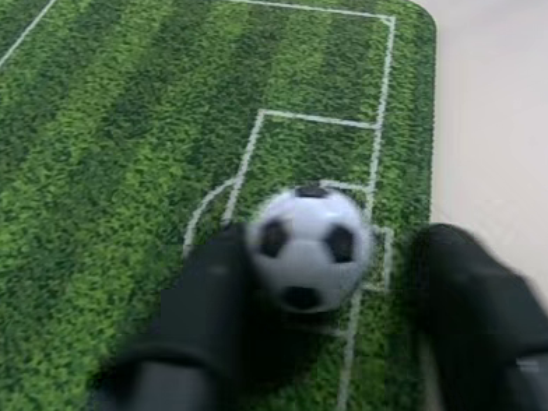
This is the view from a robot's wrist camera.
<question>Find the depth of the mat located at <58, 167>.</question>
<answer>5.0 in</answer>
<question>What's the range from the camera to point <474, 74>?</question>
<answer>5.7 in</answer>
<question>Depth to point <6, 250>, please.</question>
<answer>4.4 in</answer>
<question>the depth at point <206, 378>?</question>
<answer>2.4 in</answer>
